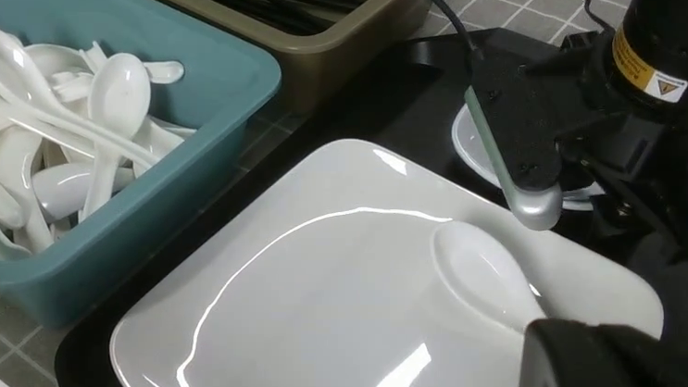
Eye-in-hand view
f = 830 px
Find out if pixel (247, 374) is farther than 33 cm from the camera
Return a boolean.
Answer: true
Compute the norm of the vector from pixel (552, 238) to pixel (377, 339).
Answer: about 12.2 cm
Where along the depth axis is pixel (552, 238), counting from the camera?
Answer: about 50.7 cm
